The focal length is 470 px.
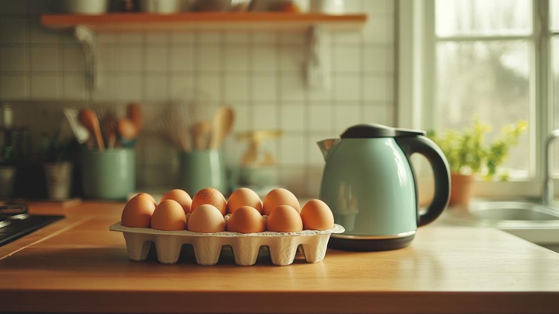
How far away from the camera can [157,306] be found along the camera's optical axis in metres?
0.58

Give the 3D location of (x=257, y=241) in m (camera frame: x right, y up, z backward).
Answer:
(-0.03, -0.12, -0.69)

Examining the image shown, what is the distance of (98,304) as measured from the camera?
0.59m

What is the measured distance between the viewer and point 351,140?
833 mm

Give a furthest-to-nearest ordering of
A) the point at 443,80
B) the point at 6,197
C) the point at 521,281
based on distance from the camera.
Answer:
1. the point at 443,80
2. the point at 6,197
3. the point at 521,281

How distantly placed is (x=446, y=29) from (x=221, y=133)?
1.01m

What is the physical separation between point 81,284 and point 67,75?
1.40m

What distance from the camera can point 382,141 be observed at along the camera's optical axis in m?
0.82

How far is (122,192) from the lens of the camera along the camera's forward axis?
1.62 meters

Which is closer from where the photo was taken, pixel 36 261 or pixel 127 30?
pixel 36 261

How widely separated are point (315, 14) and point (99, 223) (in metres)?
0.96

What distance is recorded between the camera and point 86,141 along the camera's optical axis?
1689 mm

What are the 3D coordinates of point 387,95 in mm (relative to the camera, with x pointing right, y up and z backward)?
(416, 237, -1798)

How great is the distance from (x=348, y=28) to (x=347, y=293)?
128 cm

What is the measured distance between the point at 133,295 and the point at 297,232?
0.79 feet

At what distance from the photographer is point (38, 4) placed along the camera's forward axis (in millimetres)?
1796

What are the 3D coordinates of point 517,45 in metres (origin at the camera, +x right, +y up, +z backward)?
(0.96, 0.45, -1.88)

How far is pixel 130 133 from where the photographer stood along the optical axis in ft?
5.41

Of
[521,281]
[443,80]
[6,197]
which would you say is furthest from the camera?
[443,80]

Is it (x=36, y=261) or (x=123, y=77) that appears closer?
(x=36, y=261)

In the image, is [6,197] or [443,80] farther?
[443,80]

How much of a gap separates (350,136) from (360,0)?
112 cm

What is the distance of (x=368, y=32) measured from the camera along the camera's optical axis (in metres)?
1.79
